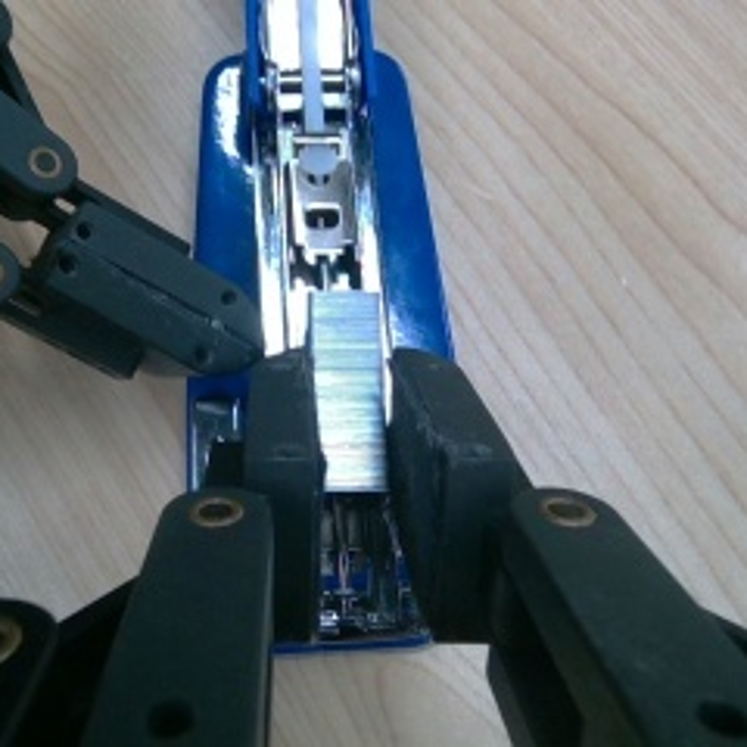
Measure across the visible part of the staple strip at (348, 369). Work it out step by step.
Real size ≈ 2.9 cm
Edge pixels: (348, 291), (348, 490)
Apparent size = 490 - 291 = 199 px
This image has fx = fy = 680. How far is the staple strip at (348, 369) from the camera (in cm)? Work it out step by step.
Depth = focal length · real size / apparent size = 680 · 2.9 / 199 = 9.9 cm
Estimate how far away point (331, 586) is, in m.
0.104
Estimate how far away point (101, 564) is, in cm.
14.1
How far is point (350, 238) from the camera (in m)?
0.119
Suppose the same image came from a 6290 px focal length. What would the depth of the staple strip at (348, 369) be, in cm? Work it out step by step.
Depth = focal length · real size / apparent size = 6290 · 2.9 / 199 = 91.7 cm
